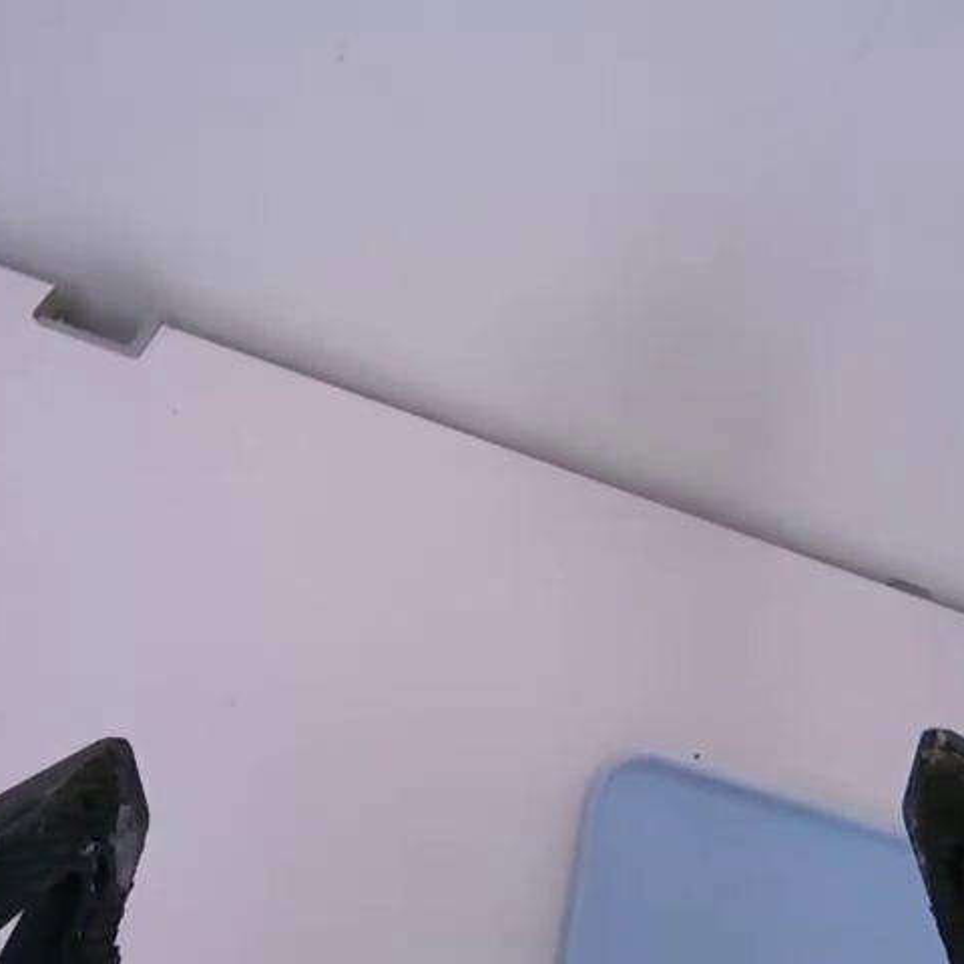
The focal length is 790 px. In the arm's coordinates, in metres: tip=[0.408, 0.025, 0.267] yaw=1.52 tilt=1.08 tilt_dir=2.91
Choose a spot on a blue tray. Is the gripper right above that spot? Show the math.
Blue tray: at (742, 866)
Going straight down, the gripper lands at: (315, 957)
Gap right in the image ≈ 0.214 m
Gap up in the image ≈ 0.044 m
Image right, in the arm's axes = (cos(yaw), sin(yaw)) = (cos(1.52), sin(1.52)) = (0.051, 0.999)
Image up, in the arm's axes = (-sin(yaw), cos(yaw)) = (-0.999, 0.051)
Move = gap right × image right + gap up × image up = 0.214 × (0.051, 0.999) + 0.044 × (-0.999, 0.051) = (-0.033, 0.216) m
Target = tip + move = (0.408, 0.025) + (-0.033, 0.216) = (0.375, 0.241) m
Length of the move = √((-0.033)² + 0.216²) = 0.219 m
Lined up (within 0.02 m)? 0.219 ≥ 0.02, so no
